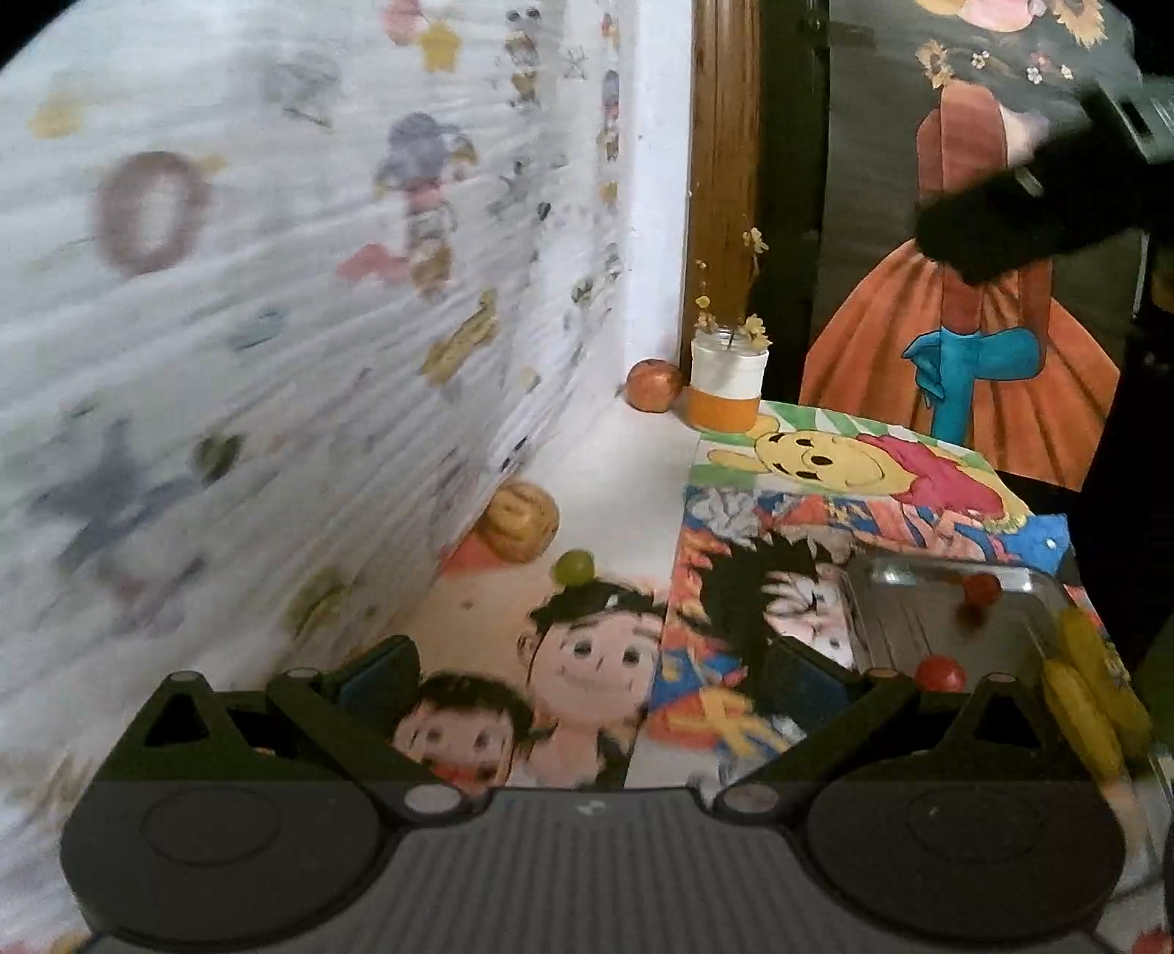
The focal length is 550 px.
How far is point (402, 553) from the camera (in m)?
0.240
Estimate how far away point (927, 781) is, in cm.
5.5
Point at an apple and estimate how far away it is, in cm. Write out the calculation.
Location: (654, 386)
Edges: (627, 377), (680, 395)
Size in pixels = sqrt((680 - 627)^2 + (395 - 377)^2) = 56 px
Actual size: about 6.1 cm
Distance from the camera = focal length * actual size / size in pixels = 550 * 6.1 / 56 = 59.9 cm
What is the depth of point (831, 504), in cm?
40.8
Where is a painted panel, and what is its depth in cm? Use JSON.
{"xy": [976, 368], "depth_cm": 67.0}
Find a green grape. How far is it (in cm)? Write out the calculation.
Location: (574, 567)
Edges: (551, 572), (595, 563)
Size in pixels = sqrt((595 - 551)^2 + (572 - 563)^2) = 45 px
Actual size: about 2.8 cm
Distance from the camera = focal length * actual size / size in pixels = 550 * 2.8 / 45 = 34.2 cm
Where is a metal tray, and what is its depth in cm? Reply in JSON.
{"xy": [899, 632], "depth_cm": 30.0}
